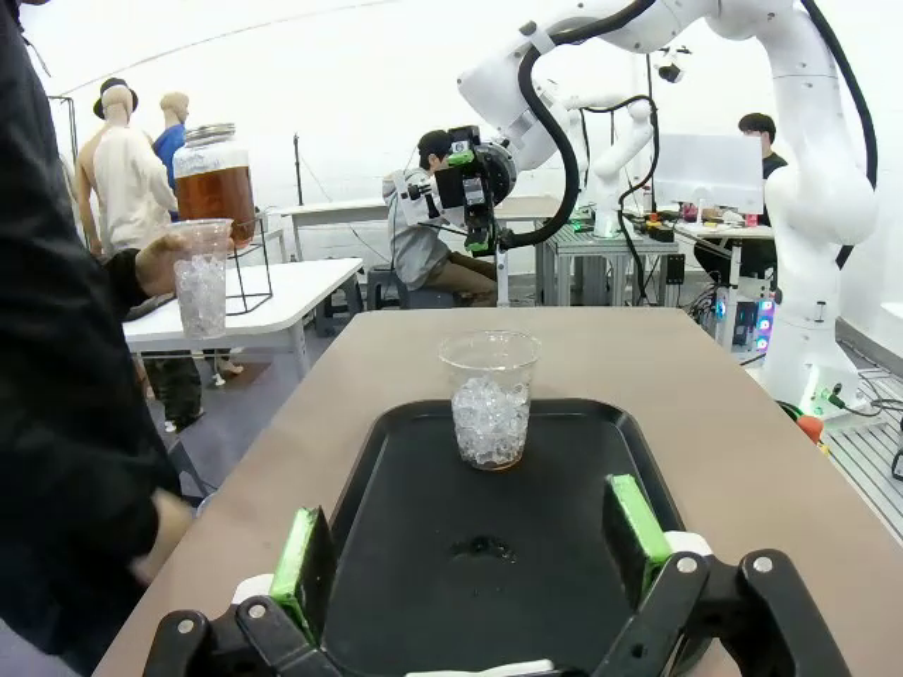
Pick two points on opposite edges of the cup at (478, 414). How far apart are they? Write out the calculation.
Real span ≈ 12.4 cm
Endpoints: (471, 465), (492, 331)
Span in pixels = √((492 - 471)² + (465 - 331)²) = 136 px
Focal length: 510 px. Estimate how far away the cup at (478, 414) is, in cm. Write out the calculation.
Depth = focal length × real span / span in pixels = 510 × 12.4 / 136 = 46.5 cm
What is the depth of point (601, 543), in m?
0.350
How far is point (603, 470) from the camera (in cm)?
43.6
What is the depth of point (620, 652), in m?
0.076
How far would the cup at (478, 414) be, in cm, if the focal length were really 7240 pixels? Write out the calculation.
Depth = focal length × real span / span in pixels = 7240 × 12.4 / 136 = 660.1 cm
